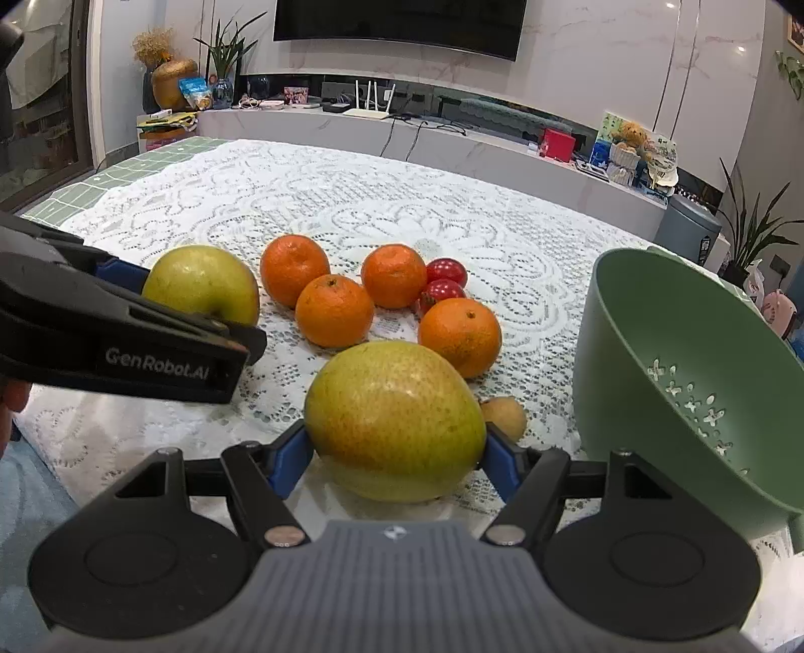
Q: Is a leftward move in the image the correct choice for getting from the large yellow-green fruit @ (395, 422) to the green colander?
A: No
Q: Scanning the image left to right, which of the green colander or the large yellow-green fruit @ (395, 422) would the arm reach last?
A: The green colander
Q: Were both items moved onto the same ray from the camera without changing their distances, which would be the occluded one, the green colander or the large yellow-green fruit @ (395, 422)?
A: The green colander
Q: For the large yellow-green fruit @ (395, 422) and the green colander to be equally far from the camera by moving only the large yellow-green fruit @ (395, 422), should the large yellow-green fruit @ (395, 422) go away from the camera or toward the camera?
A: Away from the camera
